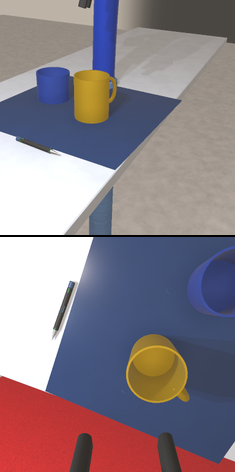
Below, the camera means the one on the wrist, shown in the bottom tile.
Please estimate how far the mug at (157, 370) lies from the pen at (62, 307).
(A) 8.5 inches (B) 4.9 inches (C) 14.7 inches
(A) 8.5 inches
The pen at (62, 307) is how far from the camera?
(A) 9.8 inches (B) 33.4 inches (C) 14.8 inches (D) 22.2 inches
(C) 14.8 inches
Can you tell how far pixel (200, 345) is from the camera?
(A) 7.3 inches (B) 14.5 inches
(B) 14.5 inches
What's the camera depth reading for pixel (80, 258)?
(A) 9.6 inches (B) 14.2 inches
(B) 14.2 inches
What is the Euclidean distance between pixel (44, 300) and pixel (69, 337)?
(A) 24.7 inches (B) 12.6 inches (C) 3.3 inches (D) 6.4 inches
(C) 3.3 inches
What's the range from the camera to the mug at (157, 370)?
(A) 15.2 inches (B) 31.3 inches (C) 64.3 inches
(A) 15.2 inches
Which one is more distant from the lens: pixel (212, 355) or pixel (47, 440)?
(A) pixel (212, 355) (B) pixel (47, 440)
(B) pixel (47, 440)
What's the spatial distance between pixel (80, 258) and pixel (47, 440)?
(A) 16.7 inches (B) 10.3 inches (C) 27.1 inches
(C) 27.1 inches
